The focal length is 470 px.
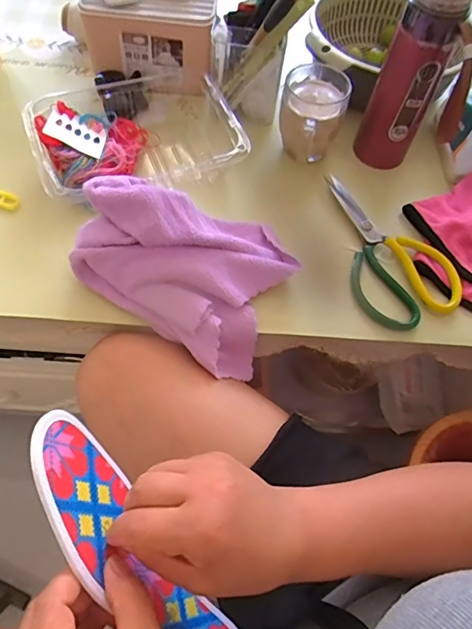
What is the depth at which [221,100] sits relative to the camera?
567 mm

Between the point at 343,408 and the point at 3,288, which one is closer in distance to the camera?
the point at 3,288

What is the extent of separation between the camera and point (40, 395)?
691mm

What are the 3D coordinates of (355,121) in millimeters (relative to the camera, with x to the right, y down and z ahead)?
(154, -250, 608)

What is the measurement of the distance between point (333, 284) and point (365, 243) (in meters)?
0.067

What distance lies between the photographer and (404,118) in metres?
0.536

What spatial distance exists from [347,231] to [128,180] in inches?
9.82

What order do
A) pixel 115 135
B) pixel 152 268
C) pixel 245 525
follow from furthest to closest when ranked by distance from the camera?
pixel 115 135 → pixel 152 268 → pixel 245 525

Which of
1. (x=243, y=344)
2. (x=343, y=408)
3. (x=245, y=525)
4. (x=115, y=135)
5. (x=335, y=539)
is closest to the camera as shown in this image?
(x=245, y=525)

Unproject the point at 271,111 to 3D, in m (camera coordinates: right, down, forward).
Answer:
(0.046, -0.270, 0.623)

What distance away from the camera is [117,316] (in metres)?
0.475

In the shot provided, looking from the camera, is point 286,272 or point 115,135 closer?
point 286,272

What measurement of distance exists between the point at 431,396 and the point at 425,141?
42.4 centimetres

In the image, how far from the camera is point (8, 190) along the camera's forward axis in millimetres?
544

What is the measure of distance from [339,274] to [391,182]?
170 mm

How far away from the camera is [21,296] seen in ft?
1.620

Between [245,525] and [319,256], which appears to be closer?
[245,525]

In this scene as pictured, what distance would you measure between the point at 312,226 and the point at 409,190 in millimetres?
150

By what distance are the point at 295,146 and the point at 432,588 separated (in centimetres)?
45.9

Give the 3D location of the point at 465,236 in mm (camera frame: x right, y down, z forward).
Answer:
(256, -87, 524)

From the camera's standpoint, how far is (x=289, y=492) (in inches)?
12.92

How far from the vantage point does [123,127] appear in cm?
56.3

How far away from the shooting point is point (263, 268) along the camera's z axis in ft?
1.567
